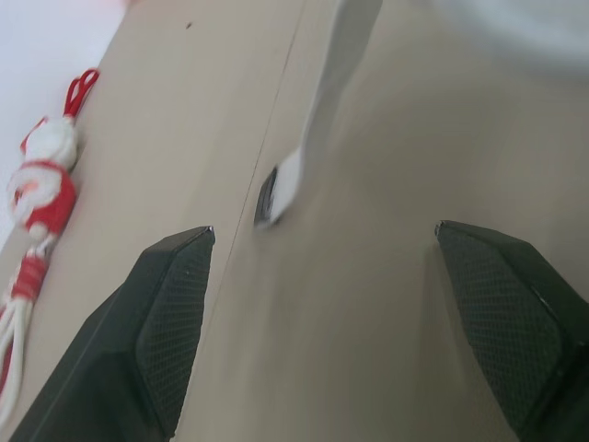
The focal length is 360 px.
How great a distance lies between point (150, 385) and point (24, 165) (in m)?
0.36

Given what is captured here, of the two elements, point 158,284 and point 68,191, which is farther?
point 68,191

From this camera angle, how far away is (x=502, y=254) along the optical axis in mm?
70

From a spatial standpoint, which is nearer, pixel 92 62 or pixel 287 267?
pixel 287 267

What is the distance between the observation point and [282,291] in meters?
0.13

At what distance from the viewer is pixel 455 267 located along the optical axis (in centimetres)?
8.9

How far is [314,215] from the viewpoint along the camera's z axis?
136mm

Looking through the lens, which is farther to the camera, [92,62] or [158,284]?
[92,62]

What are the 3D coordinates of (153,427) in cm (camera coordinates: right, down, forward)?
(-2.6, 3.7, 6.4)

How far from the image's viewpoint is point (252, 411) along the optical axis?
114mm

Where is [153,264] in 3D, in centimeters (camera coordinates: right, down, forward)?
(-2.8, 0.9, 7.0)

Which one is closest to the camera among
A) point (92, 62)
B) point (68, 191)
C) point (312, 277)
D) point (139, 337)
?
point (139, 337)

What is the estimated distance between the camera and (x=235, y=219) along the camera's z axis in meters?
0.17

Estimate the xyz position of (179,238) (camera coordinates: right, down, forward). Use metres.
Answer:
(-0.028, 0.004, 0.088)

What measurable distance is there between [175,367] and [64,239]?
339mm

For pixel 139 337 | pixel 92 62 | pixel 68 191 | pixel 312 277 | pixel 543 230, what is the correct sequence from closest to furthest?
pixel 139 337
pixel 543 230
pixel 312 277
pixel 68 191
pixel 92 62

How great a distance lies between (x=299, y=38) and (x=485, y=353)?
0.20 m

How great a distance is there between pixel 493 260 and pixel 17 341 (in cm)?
35.4

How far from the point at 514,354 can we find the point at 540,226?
0.04 m

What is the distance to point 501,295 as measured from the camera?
70 millimetres

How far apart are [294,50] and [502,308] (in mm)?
192

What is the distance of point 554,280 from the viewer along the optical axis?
0.06 m

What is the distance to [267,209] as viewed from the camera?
0.15 m
